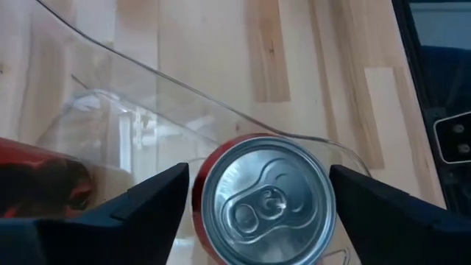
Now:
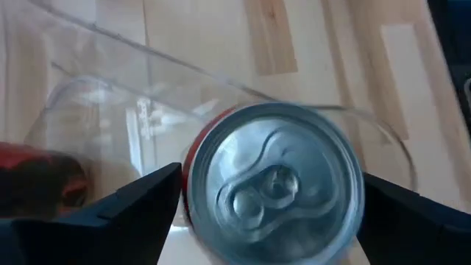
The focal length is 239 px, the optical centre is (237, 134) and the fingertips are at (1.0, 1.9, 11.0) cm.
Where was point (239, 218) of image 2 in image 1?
[239, 225]
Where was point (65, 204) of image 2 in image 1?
[71, 206]
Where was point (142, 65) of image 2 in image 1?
[152, 85]
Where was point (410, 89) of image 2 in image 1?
[388, 128]
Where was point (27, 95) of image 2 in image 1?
[44, 101]
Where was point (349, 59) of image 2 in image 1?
[337, 95]
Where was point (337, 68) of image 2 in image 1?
[325, 103]
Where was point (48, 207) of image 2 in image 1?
[57, 208]
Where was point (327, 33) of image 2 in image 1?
[318, 70]
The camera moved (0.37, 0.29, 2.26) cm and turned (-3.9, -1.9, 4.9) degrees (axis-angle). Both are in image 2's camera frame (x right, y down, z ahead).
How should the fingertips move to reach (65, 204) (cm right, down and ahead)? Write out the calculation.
In image 1: (71, 206)
Lens distortion: small
Without the rotation = (71, 206) rotated by (3.9, 1.9, -4.9) degrees = (91, 200)
Disparity in x = 91 − 65 = 26 px
Pixels from centre = 91 − 237 = -146 px
Depth = (focal length × move right − pixels from centre × move ahead) ÷ disparity = (239 × 0.37 − (-146) × 2.26) ÷ 26 = (88.43 − (-329.96)) ÷ 26 = 418.39 ÷ 26 = 16.1 cm
Right of the camera ≈ -11.8 cm
Down from the camera ≈ 4.8 cm
Offset = (right, down, depth) − fingertips = (-11.8, 4.8, 16.1) − (1.0, 1.9, 11.0) = (-12.8, 2.9, 5.1) cm
Between the fingers? no
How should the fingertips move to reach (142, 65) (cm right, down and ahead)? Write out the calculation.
In image 1: (152, 85)
Lens distortion: small
Without the rotation = (152, 85) rotated by (3.9, 1.9, -4.9) degrees = (155, 76)
Disparity in x = 155 − 142 = 13 px
Pixels from centre = 155 − 237 = -82 px
Depth = (focal length × move right − pixels from centre × move ahead) ÷ disparity = (239 × 0.37 − (-82) × 2.26) ÷ 13 = (88.43 − (-185.32)) ÷ 13 = 273.75 ÷ 13 = 21.1 cm
Right of the camera = (x − centre x) × depth ÷ focal length = (142 − 237) × 21.1 ÷ 239 = -8.4 cm
Down from the camera = (y − centre y) × depth ÷ focal length = (65 − 134) × 21.1 ÷ 239 = -6.1 cm
Offset = (right, down, depth) − fingertips = (-8.4, -6.1, 21.1) − (1.0, 1.9, 11.0) = (-9.4, -8.0, 10.1) cm
Between the fingers? no
